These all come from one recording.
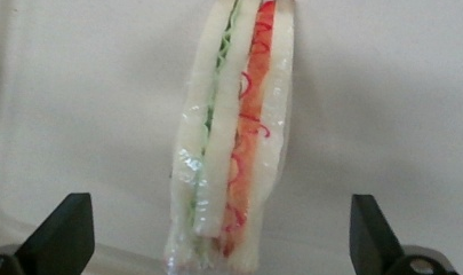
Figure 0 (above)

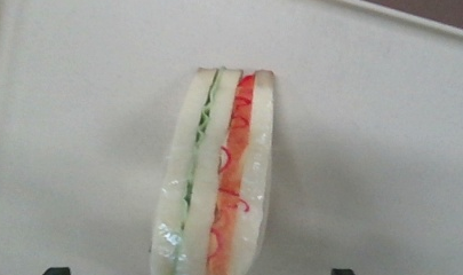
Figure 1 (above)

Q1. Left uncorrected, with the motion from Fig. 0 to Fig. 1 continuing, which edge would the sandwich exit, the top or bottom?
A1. Bottom.

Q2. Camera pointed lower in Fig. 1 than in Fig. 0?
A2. No.

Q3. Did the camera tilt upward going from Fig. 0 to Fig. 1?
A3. Yes.

